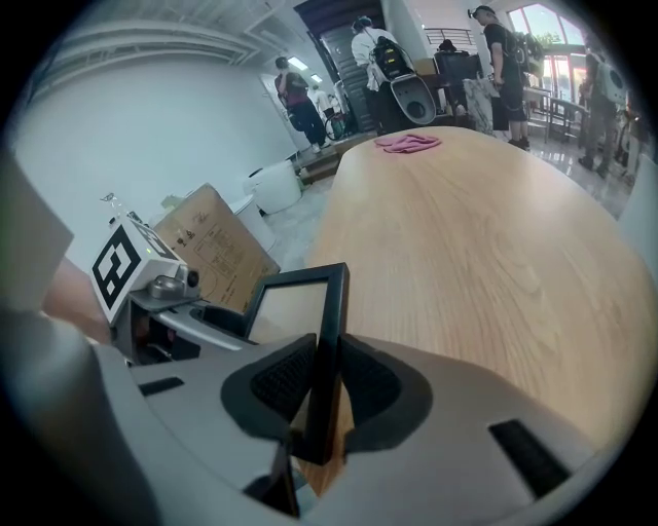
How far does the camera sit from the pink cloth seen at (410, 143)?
0.320 meters
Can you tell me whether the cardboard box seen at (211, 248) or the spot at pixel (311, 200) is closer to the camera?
the cardboard box seen at (211, 248)
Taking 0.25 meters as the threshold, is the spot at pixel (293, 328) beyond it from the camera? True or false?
false
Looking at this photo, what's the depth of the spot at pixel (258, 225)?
1.113 meters
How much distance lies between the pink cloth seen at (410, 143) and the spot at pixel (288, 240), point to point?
1.020 meters
